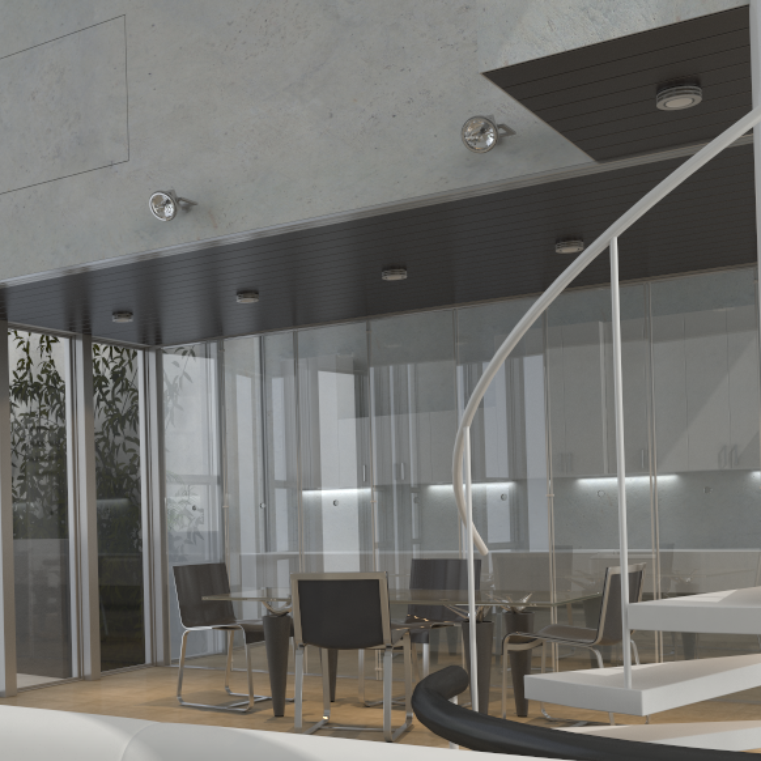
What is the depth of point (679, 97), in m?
4.11
